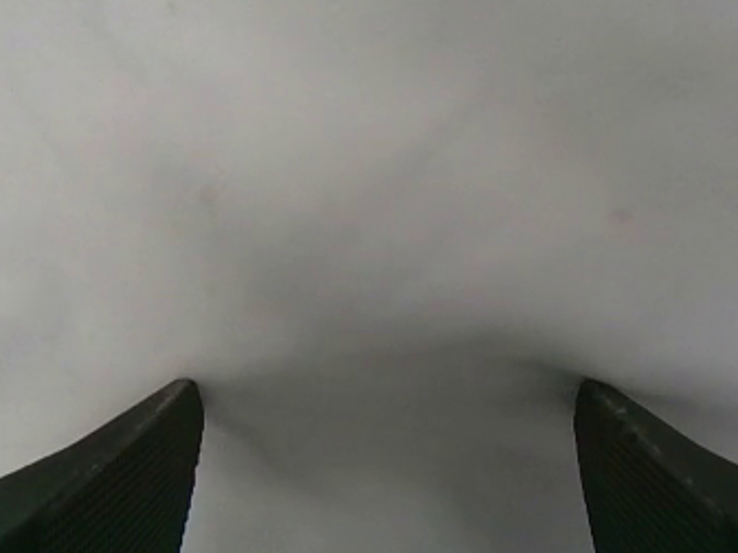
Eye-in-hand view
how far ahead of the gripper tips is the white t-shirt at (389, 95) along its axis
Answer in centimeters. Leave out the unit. 3.8
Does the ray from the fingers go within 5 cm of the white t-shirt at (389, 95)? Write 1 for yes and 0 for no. 1
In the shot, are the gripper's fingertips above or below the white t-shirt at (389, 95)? below
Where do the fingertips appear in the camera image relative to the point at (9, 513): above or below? above
